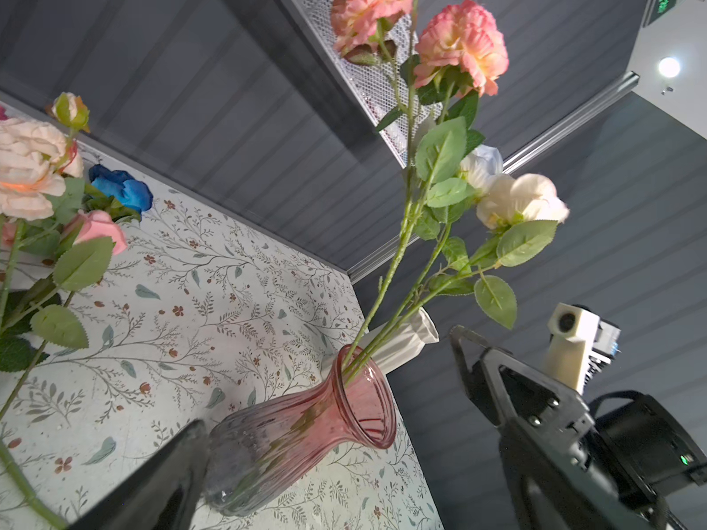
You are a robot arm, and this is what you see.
Q: The spot at pixel (x=91, y=17) is how far from the camera? Answer in cm.
A: 37.3 cm
Q: distance from camera to the spot at pixel (x=328, y=344)? Answer in cm.
A: 69.8 cm
Q: What's the camera's distance to the spot at pixel (x=485, y=439)? Answer in cm.
A: 74.9 cm
